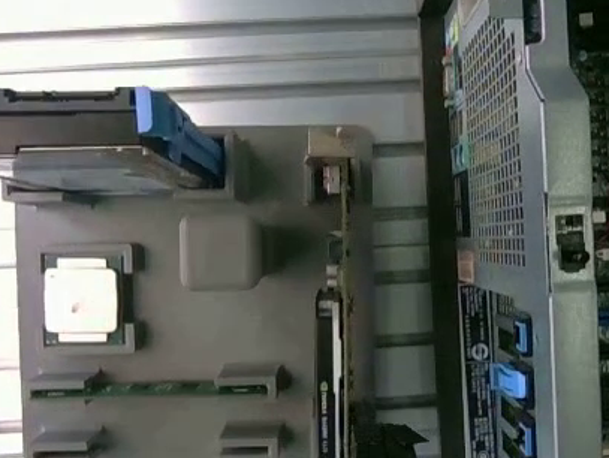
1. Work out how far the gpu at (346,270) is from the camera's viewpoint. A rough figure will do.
I'd estimate 294 mm.
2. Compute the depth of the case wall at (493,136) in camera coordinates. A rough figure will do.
The depth is 265 mm.
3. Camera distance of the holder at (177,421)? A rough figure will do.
Roughly 366 mm from the viewpoint.
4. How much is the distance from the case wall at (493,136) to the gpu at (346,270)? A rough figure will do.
Around 95 mm.
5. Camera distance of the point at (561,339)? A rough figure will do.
Approximately 196 mm.
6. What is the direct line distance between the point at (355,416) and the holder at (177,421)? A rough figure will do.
Somewhere around 110 mm.
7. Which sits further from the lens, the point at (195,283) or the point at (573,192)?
That would be the point at (195,283).
